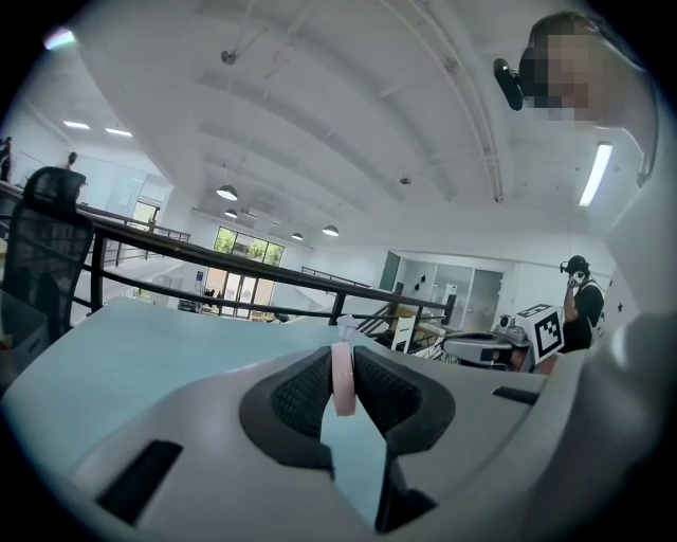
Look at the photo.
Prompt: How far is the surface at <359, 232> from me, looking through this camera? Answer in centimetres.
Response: 573.4 cm.

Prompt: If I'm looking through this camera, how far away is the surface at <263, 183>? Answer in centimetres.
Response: 449.5 cm.

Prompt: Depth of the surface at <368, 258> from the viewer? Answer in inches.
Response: 209.8 in.

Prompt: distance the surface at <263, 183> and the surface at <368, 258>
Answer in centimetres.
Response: 425.0 cm.

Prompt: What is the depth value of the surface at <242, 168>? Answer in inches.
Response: 154.7 in.

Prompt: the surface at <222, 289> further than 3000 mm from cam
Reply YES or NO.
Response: YES.

